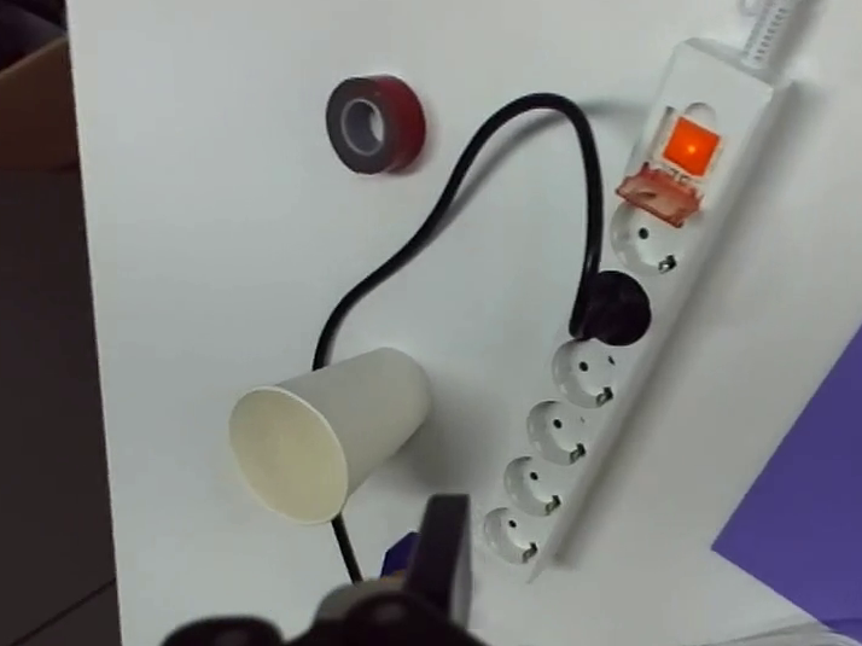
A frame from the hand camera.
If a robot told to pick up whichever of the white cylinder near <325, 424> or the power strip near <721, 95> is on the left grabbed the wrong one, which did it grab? the power strip
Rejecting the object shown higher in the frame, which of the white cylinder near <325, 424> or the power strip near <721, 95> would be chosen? the white cylinder
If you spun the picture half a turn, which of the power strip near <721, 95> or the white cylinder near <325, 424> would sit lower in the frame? the power strip
